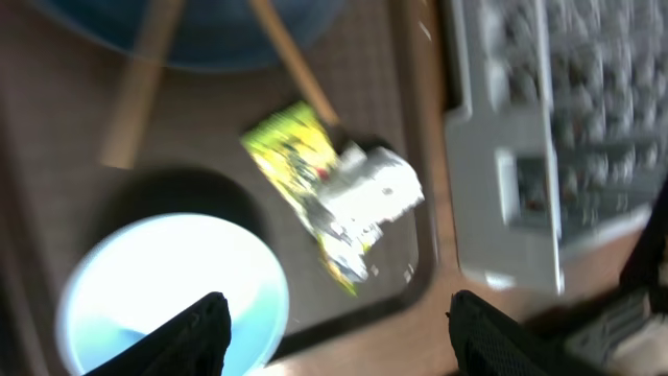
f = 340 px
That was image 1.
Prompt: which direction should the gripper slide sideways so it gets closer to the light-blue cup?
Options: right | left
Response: left

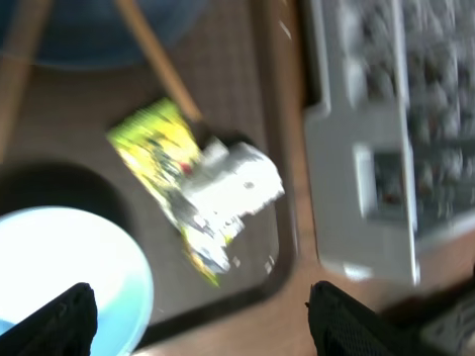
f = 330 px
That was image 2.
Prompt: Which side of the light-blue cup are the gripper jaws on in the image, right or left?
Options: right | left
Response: right

